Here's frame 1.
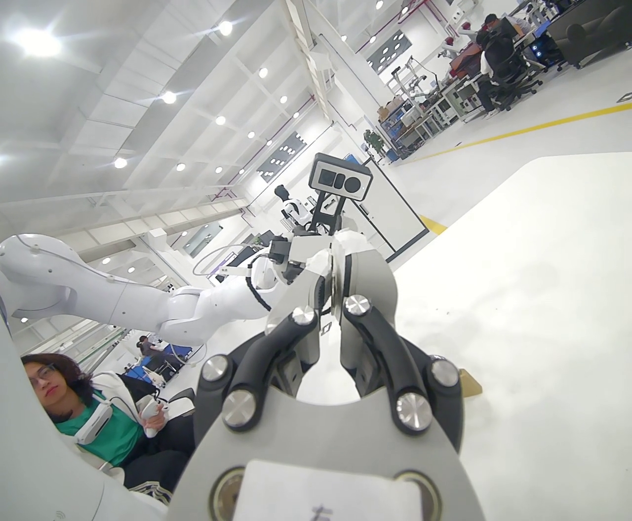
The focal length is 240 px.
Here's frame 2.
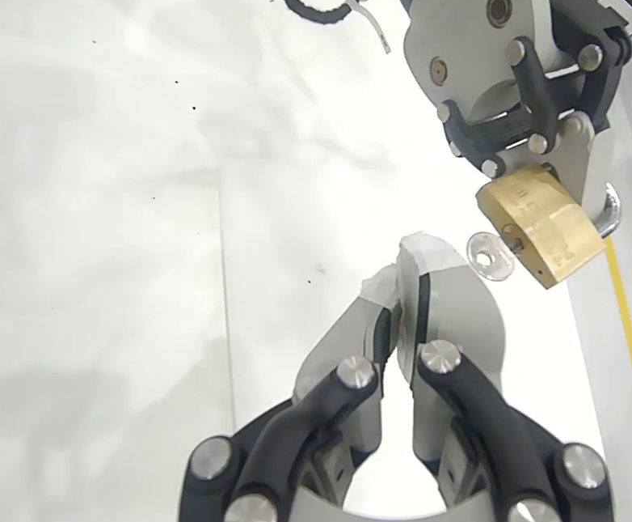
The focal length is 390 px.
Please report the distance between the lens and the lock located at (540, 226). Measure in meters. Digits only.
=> 0.13
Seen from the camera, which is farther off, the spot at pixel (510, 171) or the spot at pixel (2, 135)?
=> spot at pixel (2, 135)
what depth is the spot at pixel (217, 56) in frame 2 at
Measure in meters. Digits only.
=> 0.32
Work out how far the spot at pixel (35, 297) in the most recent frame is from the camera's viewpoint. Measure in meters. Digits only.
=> 0.25
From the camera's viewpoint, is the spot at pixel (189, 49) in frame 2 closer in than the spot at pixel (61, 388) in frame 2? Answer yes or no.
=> No
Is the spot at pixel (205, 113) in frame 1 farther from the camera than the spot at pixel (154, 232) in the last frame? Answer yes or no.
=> Yes
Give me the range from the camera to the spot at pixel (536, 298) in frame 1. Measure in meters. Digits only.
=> 0.25
